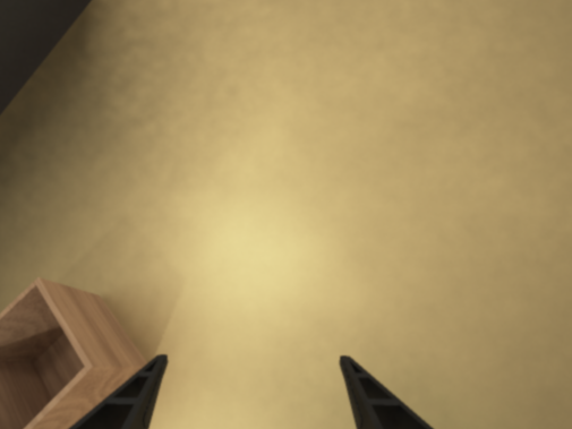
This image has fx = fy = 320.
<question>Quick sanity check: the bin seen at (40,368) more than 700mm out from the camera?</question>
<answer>No</answer>
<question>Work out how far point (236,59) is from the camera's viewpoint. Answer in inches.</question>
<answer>Depth: 18.9in.</answer>
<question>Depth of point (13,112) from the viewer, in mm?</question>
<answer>523mm from the camera.</answer>
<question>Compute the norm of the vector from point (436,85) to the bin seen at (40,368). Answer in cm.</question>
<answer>Somewhere around 55.3cm.</answer>
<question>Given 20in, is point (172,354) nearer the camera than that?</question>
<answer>Yes</answer>
